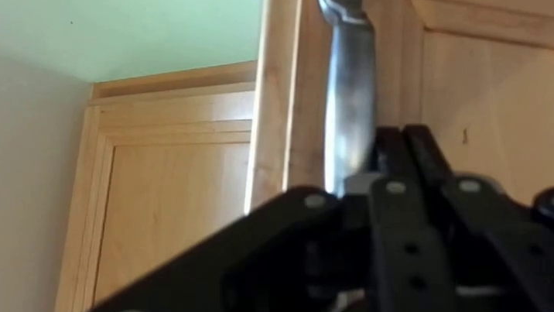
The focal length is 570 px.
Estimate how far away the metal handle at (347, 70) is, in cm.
15.8
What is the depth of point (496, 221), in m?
0.112
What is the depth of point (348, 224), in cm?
12.3
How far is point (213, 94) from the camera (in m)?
0.547
